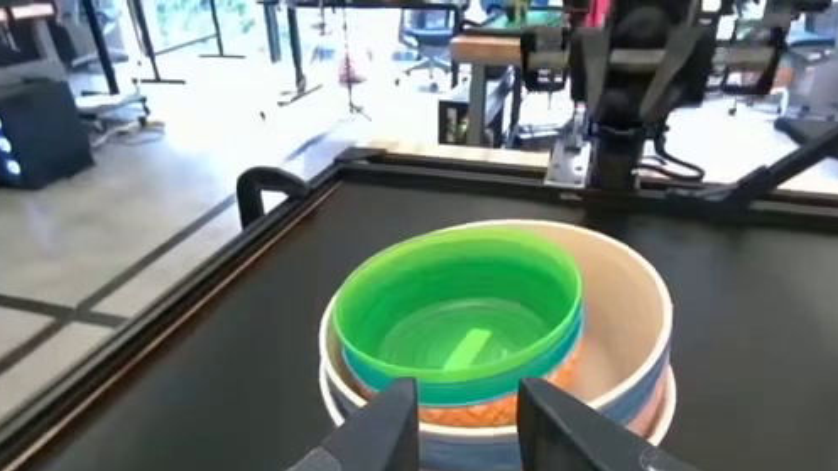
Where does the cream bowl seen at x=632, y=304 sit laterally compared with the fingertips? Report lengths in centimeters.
9.7 cm to the right
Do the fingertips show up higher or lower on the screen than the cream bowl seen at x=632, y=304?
lower
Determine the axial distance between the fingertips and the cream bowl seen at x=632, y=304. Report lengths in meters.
about 0.161 m
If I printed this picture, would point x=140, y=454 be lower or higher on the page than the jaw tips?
lower
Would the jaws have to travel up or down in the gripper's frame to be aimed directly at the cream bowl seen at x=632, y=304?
down
